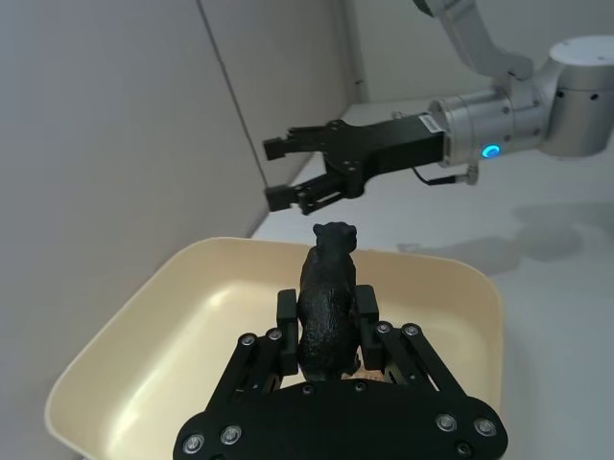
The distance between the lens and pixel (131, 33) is 351 mm.
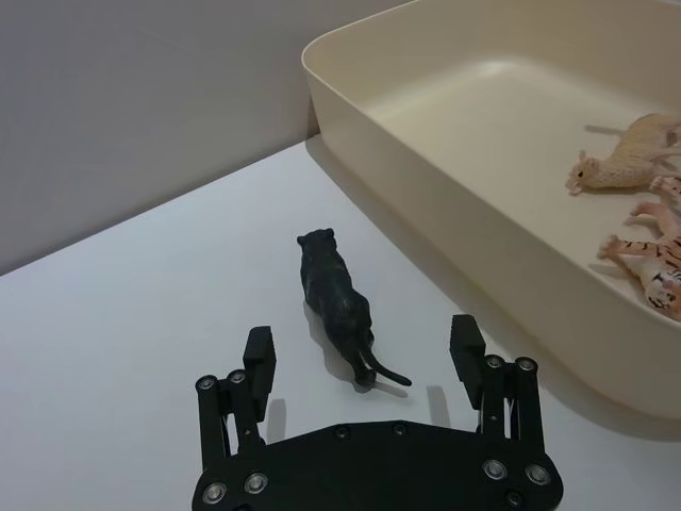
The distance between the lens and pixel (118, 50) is 241 mm.
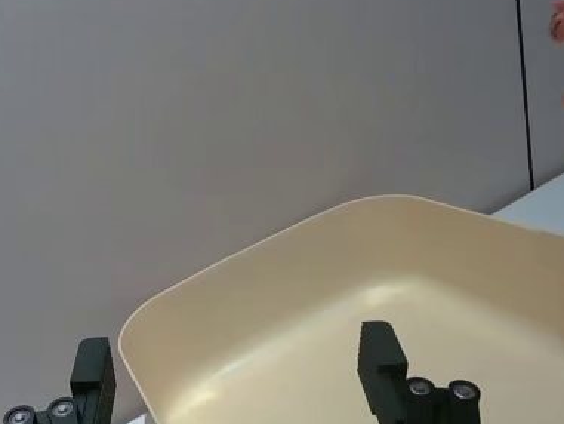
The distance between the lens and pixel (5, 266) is 313 mm.
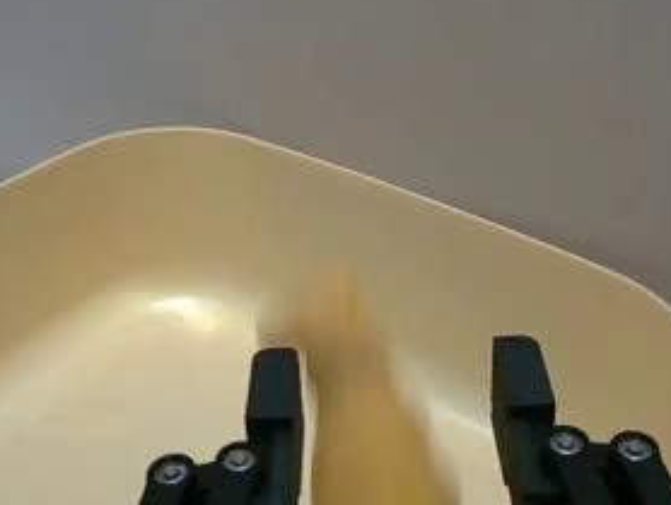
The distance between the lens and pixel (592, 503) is 144 mm.
